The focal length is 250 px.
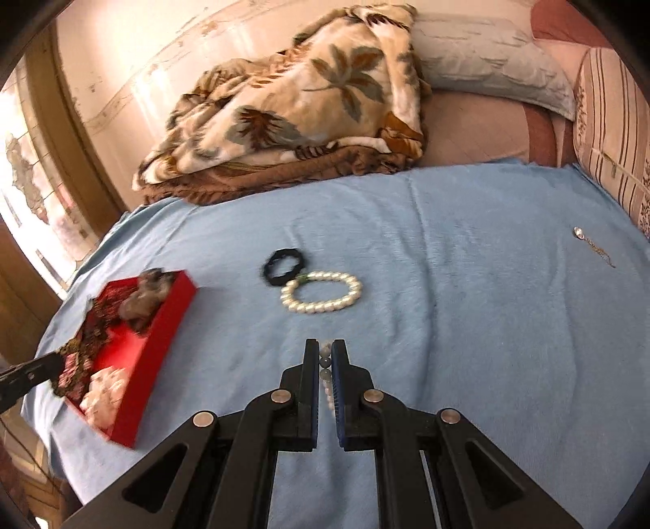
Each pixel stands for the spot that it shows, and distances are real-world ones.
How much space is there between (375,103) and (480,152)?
0.23 meters

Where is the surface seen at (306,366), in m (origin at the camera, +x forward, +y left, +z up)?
(0.095, 0.006, -0.034)

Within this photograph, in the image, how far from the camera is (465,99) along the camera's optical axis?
0.32m

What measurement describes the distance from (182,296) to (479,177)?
491mm

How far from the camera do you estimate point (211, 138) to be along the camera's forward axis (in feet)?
1.35

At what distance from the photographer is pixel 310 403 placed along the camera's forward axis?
2.99 inches

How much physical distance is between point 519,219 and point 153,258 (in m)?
0.62

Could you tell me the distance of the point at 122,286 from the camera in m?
0.34

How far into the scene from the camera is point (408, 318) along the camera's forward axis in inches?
8.13

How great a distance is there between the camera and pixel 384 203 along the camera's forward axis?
0.34m

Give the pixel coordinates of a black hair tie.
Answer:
(282, 267)

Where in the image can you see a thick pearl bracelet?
(321, 292)

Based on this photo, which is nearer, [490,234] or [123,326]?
[490,234]

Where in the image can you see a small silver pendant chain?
[593, 246]

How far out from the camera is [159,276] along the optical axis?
0.27 metres

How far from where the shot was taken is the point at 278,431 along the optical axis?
6.6 centimetres

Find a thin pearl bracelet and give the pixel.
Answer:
(326,379)

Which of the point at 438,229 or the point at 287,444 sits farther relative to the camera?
the point at 438,229

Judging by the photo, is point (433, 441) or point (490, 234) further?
point (490, 234)

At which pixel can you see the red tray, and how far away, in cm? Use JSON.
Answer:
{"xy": [159, 338], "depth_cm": 23.5}

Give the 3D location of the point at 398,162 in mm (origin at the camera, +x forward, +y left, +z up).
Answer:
(405, -142, 217)

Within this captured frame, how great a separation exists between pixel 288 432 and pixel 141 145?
1286 millimetres
